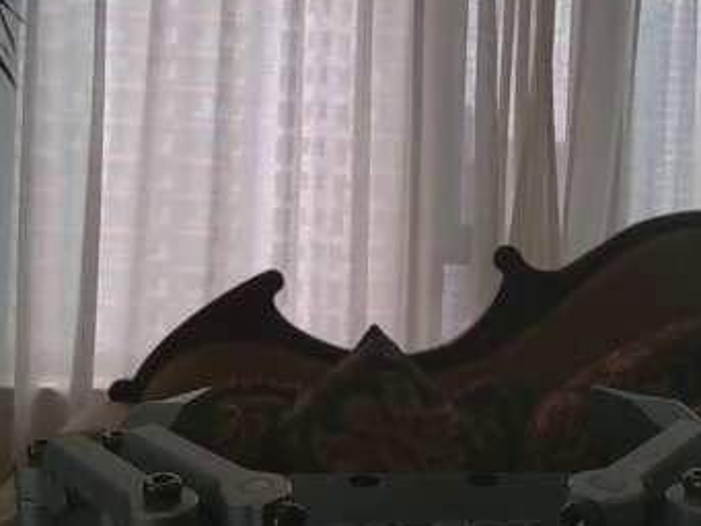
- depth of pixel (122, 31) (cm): 233
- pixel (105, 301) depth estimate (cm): 238
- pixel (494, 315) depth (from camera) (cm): 188
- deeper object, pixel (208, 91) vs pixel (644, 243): pixel (208, 91)
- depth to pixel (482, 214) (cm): 247
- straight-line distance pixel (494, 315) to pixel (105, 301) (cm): 116
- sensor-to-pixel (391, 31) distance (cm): 241
